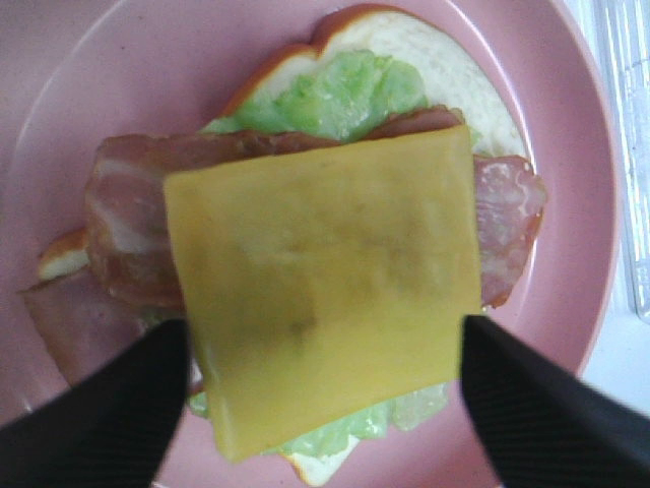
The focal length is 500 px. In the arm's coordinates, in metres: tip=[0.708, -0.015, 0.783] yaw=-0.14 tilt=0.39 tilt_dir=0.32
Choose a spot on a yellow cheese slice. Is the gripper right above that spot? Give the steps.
Yellow cheese slice: pixel (325, 295)
Where the gripper would land: (311, 340)
Error right in the picture ≈ 0.004 m
Error up in the picture ≈ 0.012 m
Picture right, in the arm's axes = (cos(yaw), sin(yaw)) = (cos(-0.14), sin(-0.14)) = (0.990, -0.140)
Picture up, in the arm's axes = (-sin(yaw), cos(yaw)) = (0.140, 0.990)
Move = error right · picture right + error up · picture up = 0.004 · (0.990, -0.140) + 0.012 · (0.140, 0.990) = (0.006, 0.011) m
New position = tip + move = (0.708, -0.015) + (0.006, 0.011) = (0.714, -0.004) m
Length of the move = √(0.006² + 0.011²) = 0.013 m
Lined up (within 0.02 m)? 0.013 < 0.02, so yes
